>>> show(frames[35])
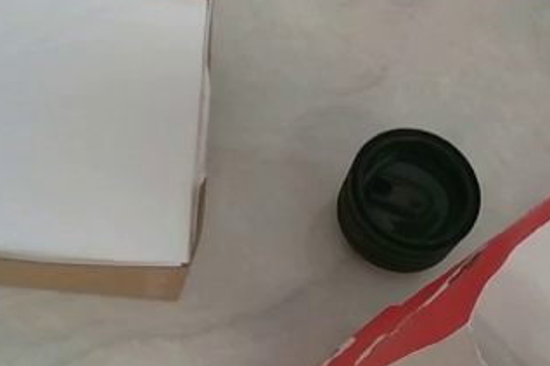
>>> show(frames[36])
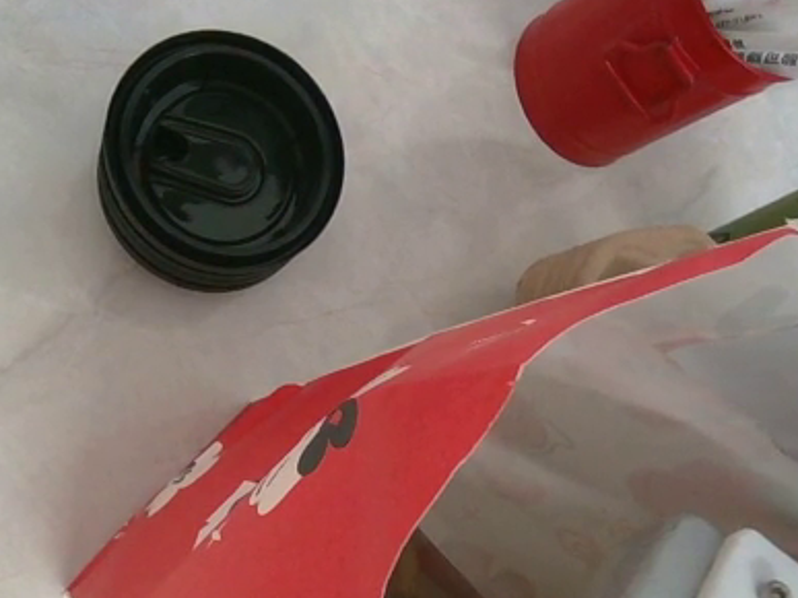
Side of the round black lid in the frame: left.
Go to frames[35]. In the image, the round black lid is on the right.
